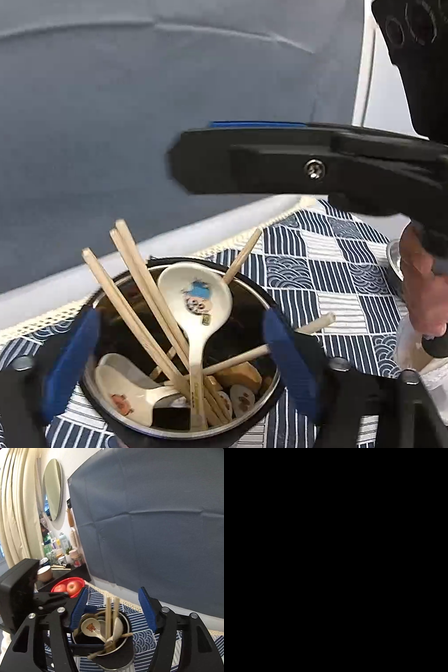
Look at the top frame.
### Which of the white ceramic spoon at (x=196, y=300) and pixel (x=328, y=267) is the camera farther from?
pixel (x=328, y=267)

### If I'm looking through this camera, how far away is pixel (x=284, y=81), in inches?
16.6 in

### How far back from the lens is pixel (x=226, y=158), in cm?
7.3 cm

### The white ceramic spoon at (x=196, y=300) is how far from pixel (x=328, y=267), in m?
0.334 m

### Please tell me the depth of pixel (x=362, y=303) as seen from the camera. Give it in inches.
14.2 in

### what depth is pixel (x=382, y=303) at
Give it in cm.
36.4 cm

